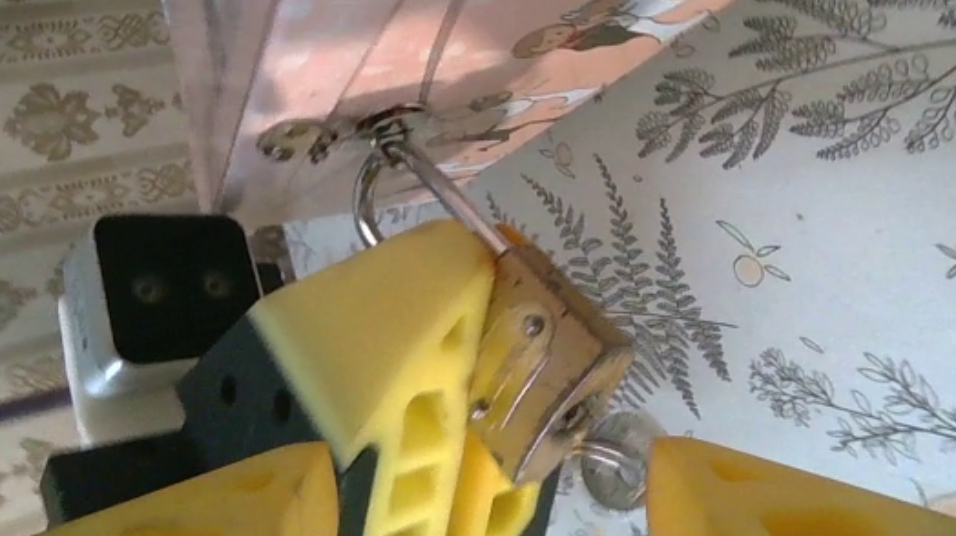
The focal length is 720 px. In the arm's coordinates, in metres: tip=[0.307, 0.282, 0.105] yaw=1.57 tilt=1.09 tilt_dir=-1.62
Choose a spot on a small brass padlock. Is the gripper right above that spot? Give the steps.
Small brass padlock: at (555, 350)
Going straight down, the gripper lands at: (917, 300)
Gap right in the picture ≈ -0.011 m
Gap up in the picture ≈ 0.008 m (measured parallel to the ground, though from here the point appears below the landing spot)
Picture right, in the arm's axes = (cos(yaw), sin(yaw)) = (cos(1.57), sin(1.57)) = (0.001, 1.000)
Picture up, in the arm's axes = (-sin(yaw), cos(yaw)) = (-1.000, 0.001)
Move = gap right · picture right + gap up · picture up = -0.011 · (0.001, 1.000) + 0.008 · (-1.000, 0.001) = (-0.008, -0.011) m
Goal = tip + move = (0.307, 0.282) + (-0.008, -0.011) = (0.299, 0.271) m
Length of the move = √((-0.008)² + (-0.011)²) = 0.014 m
Lined up (within 0.02 m)? 0.014 < 0.02, so yes
